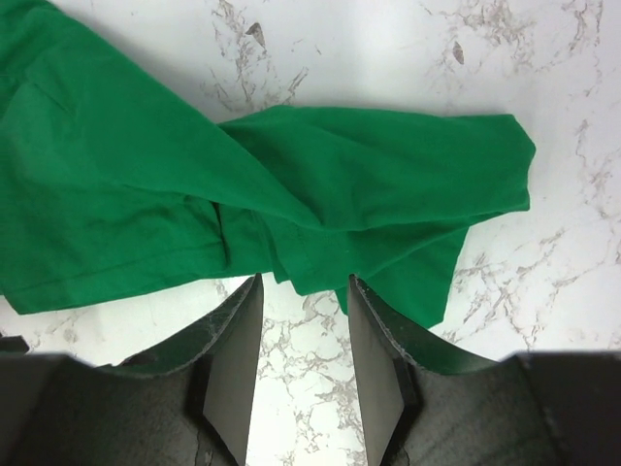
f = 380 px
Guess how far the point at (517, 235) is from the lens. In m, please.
approx. 0.257 meters

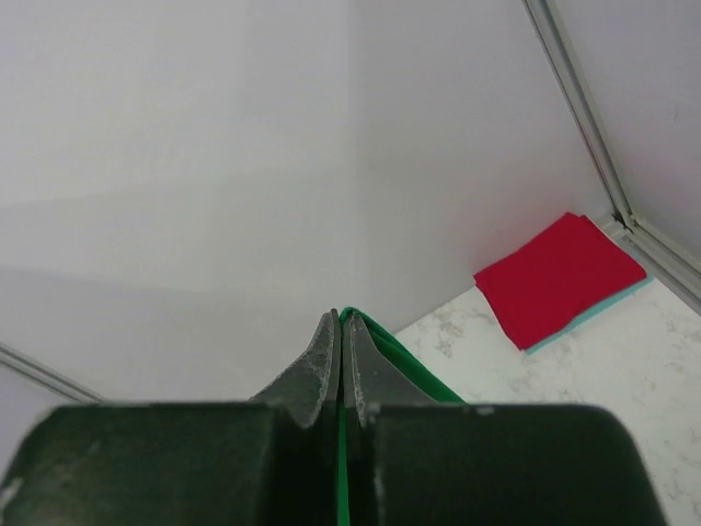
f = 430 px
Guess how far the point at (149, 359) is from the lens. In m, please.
approx. 0.971 meters

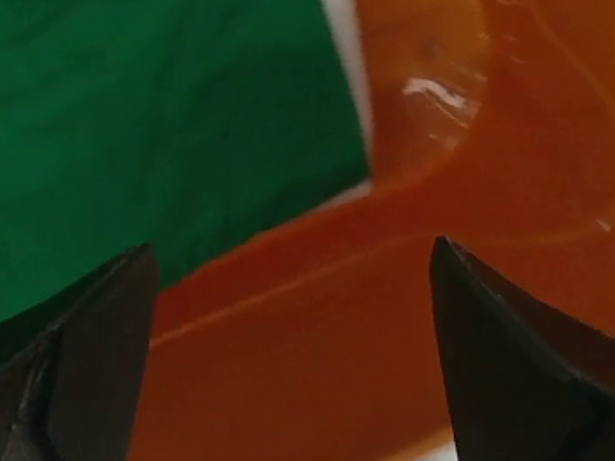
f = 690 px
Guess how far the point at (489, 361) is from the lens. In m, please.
approx. 0.109 meters

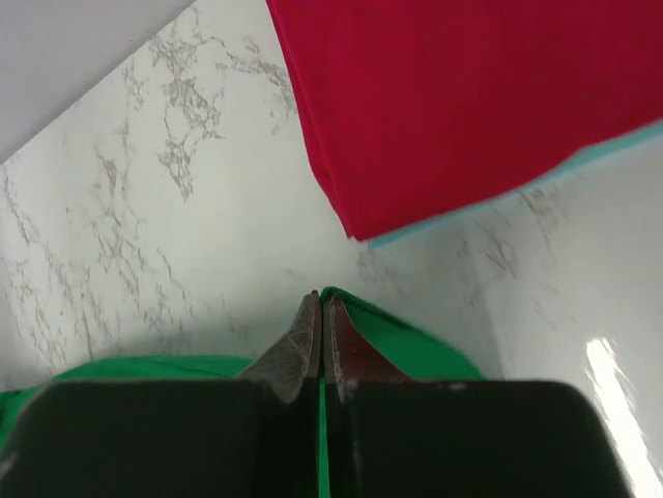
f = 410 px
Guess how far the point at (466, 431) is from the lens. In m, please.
approx. 0.032 meters

